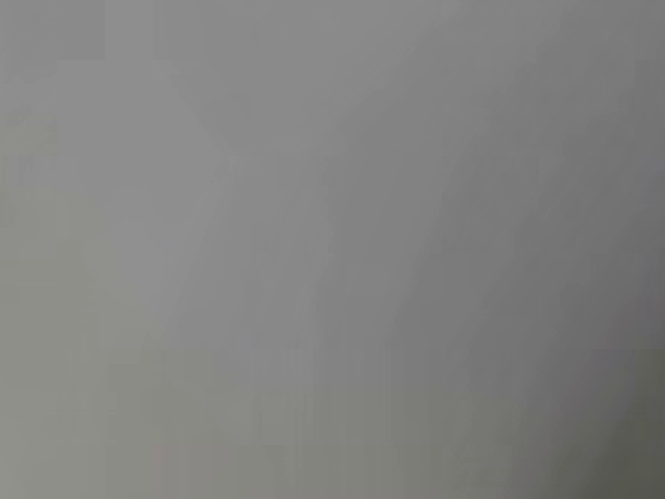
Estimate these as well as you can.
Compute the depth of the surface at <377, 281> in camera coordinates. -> 29.9 in
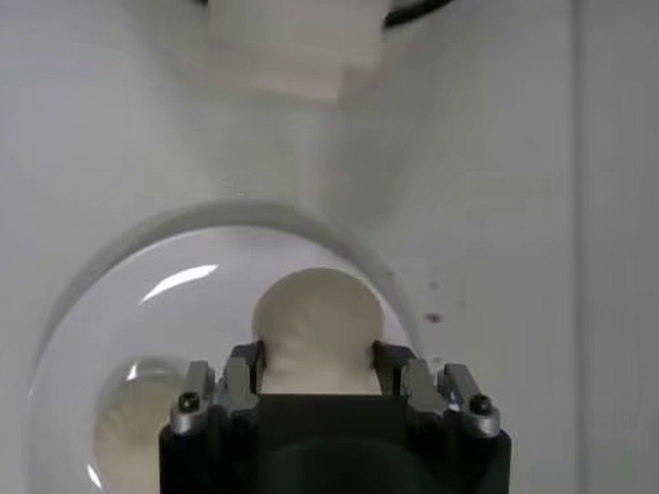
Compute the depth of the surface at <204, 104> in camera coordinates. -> 15.3 in
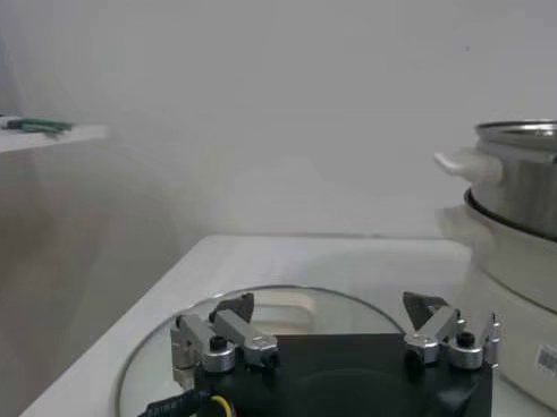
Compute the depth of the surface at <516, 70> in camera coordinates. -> 22.0 in
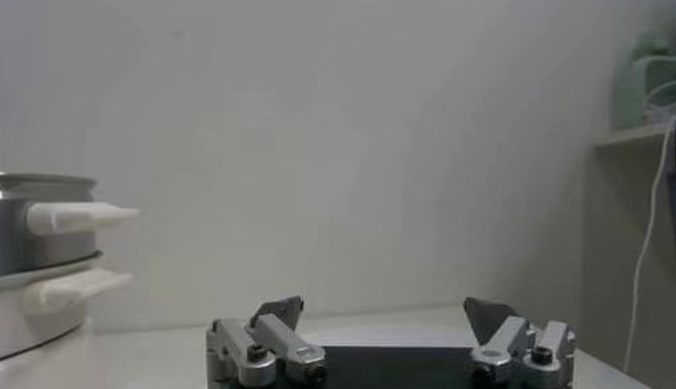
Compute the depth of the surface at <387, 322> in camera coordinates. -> 26.3 in
